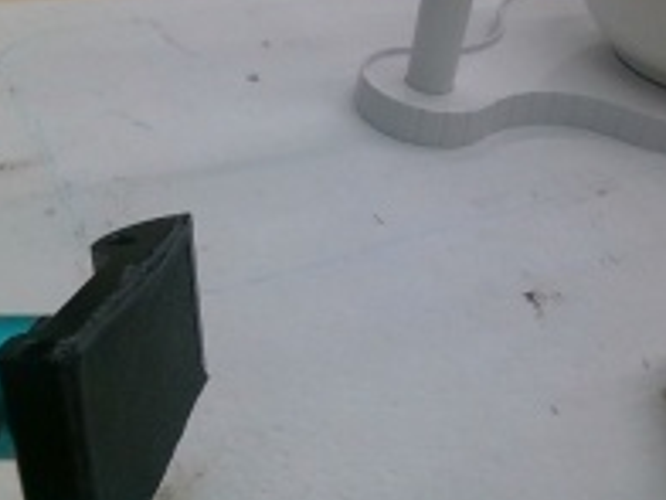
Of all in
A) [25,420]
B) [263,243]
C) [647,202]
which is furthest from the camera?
[647,202]

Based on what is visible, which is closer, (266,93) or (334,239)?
(334,239)

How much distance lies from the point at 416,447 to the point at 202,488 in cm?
5.3

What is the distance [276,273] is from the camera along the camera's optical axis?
0.23 meters

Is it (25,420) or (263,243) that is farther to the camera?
(263,243)

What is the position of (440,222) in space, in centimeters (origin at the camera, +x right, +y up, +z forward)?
(3.8, 0.9, 25.6)

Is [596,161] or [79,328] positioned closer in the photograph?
[79,328]

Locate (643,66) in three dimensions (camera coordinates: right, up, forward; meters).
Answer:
(0.142, 0.083, 0.326)

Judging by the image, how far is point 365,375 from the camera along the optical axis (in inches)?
7.90

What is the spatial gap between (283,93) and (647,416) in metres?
0.19

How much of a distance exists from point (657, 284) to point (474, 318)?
7.2 cm

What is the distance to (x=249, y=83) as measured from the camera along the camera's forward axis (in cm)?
31.5

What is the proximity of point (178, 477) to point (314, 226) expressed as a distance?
10.1cm

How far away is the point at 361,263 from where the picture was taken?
0.772 feet

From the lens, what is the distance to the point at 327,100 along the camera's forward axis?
31.2 cm

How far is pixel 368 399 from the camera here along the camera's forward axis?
0.20 metres

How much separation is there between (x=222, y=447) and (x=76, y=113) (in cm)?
15.7

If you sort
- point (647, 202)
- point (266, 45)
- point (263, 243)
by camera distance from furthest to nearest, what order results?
point (266, 45)
point (647, 202)
point (263, 243)

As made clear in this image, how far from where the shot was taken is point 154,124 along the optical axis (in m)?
0.28

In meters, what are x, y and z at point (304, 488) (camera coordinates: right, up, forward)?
(-0.007, -0.056, 0.173)

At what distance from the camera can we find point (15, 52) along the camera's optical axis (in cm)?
31.1

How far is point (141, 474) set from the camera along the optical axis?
84 millimetres

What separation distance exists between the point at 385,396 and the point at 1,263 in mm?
116
